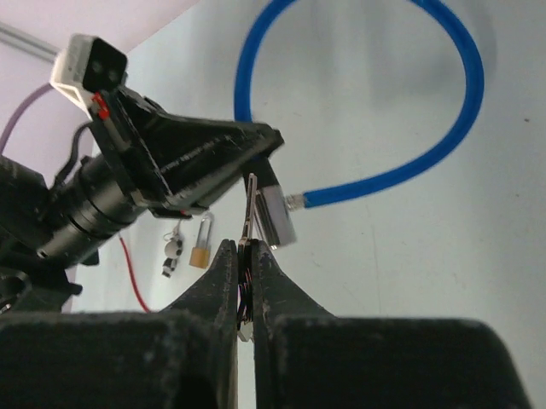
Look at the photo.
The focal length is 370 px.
Prompt: Figure out whether the point at (x=485, y=198) or the point at (x=57, y=210) is nearer the camera.
Response: The point at (x=57, y=210)

Prompt: Figure out whether the point at (x=143, y=63) or the point at (x=31, y=192) is nearer the camera.
Response: The point at (x=31, y=192)

Prompt: Figure out whether the point at (x=480, y=85) or the point at (x=14, y=261) is nearer the camera.
Response: The point at (x=14, y=261)

Prompt: Please tell me the depth of the point at (x=168, y=174) as seen from the camera. (Unit: cm)
Response: ~24.5 centimeters

Prompt: Estimate the real-world distance between the point at (x=57, y=210) and the point at (x=480, y=85). (Unit: cm)
Response: ~34.8 centimeters

